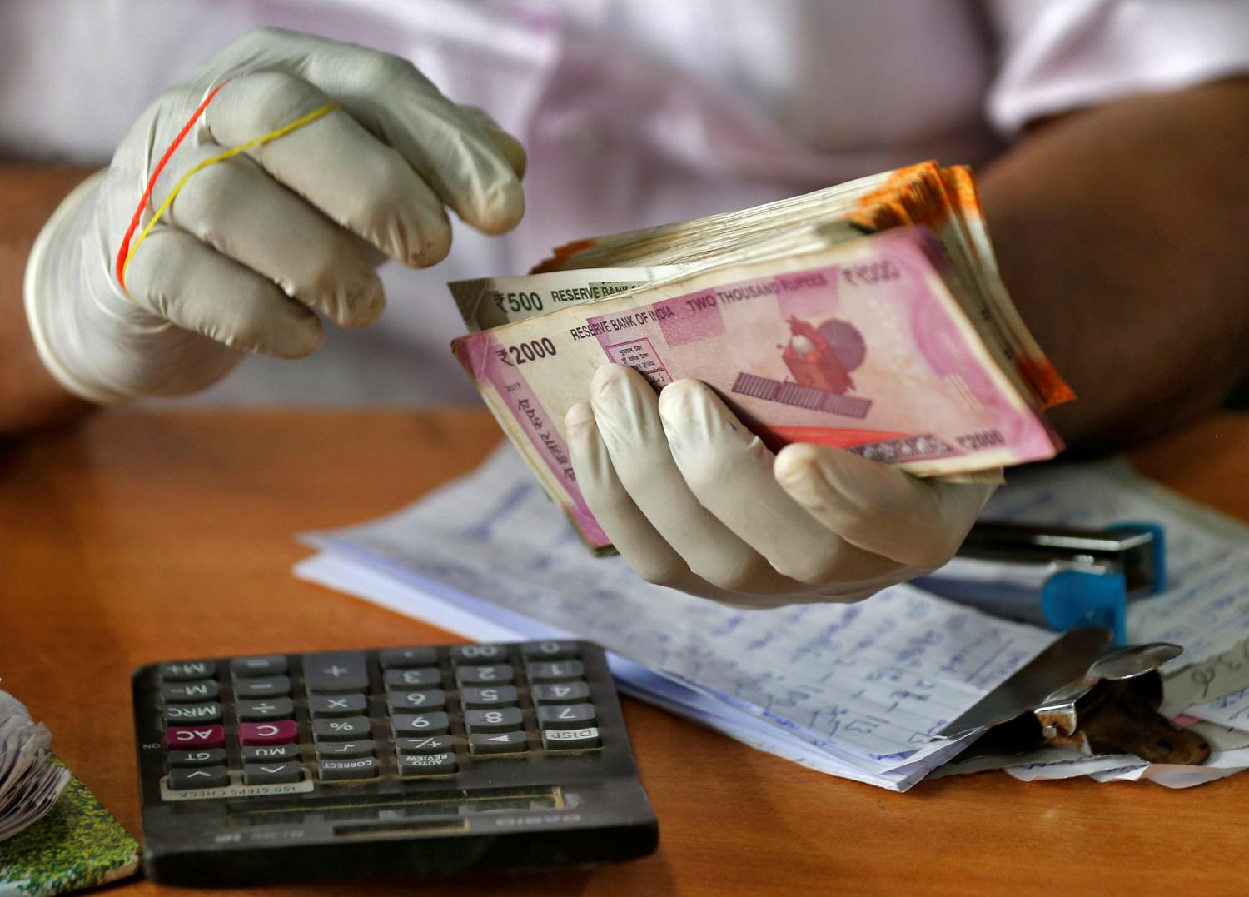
What is the true length of the 2000 rupee note at [782, 361], not its size in pixels? Measure in cm. Return JSON.
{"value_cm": 14.3}

How wide is the white latex glove at [261, 216], so I know how far to open the claw? Measure in cm. Return JSON.
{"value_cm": 8.8}

What's the distance to the calculator at [384, 764] from the camera position? Measure in cm. Return JSON.
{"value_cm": 48.8}

Can you tell whether the blue stapler at [1054, 574] is broader than 2cm? Return JSON.
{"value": true}

What's the real length of the calculator at [384, 764], longest dimension? Measure in cm. Return JSON.
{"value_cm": 13.1}

Is it the blue stapler at [1054, 574] or the 2000 rupee note at [782, 361] that's closer to the camera? Return JSON.
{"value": "2000 rupee note"}

